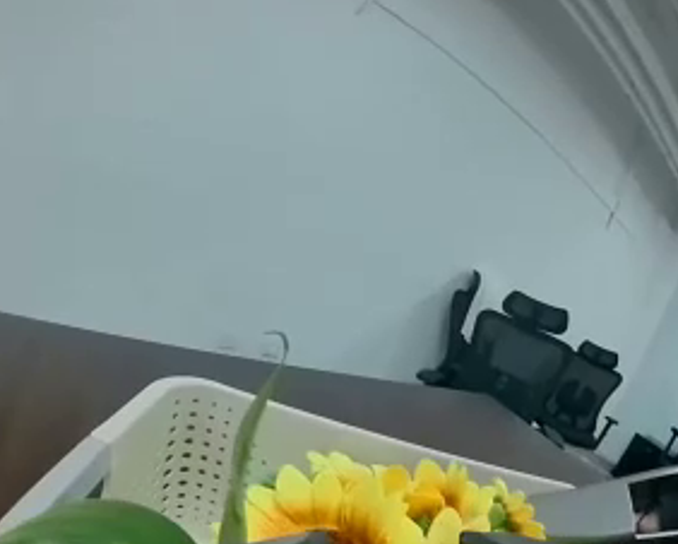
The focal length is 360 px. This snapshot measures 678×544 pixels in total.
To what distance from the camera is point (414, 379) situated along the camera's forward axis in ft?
6.842

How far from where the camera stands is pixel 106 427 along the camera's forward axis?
14.8 cm

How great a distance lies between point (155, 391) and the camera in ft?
0.634

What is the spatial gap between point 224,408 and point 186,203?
1.469 metres

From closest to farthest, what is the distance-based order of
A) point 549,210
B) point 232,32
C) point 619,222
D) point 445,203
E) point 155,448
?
point 155,448, point 232,32, point 445,203, point 549,210, point 619,222

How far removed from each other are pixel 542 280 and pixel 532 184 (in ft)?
2.212

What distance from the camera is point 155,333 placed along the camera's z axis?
157.0cm

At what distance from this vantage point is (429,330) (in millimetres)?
2052

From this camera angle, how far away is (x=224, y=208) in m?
1.578

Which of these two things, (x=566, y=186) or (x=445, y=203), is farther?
(x=566, y=186)

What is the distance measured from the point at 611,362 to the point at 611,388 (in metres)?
0.213

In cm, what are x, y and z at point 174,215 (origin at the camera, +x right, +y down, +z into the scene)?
(-68.5, -24.7, 151.5)

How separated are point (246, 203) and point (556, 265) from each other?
205.7 cm

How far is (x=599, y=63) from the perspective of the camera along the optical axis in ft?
6.826

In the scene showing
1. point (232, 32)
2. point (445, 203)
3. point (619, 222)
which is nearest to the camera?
point (232, 32)

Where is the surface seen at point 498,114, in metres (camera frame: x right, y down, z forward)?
(0.861, -0.920, 1.905)

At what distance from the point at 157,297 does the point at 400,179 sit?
4.086 feet

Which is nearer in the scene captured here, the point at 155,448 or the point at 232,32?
the point at 155,448

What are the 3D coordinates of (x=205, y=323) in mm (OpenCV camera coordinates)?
(-613, 222, 1640)

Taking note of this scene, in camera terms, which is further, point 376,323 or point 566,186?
point 566,186

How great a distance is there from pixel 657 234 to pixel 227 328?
3.773 meters

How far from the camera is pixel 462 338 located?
1.894m

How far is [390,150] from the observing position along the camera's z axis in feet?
5.765
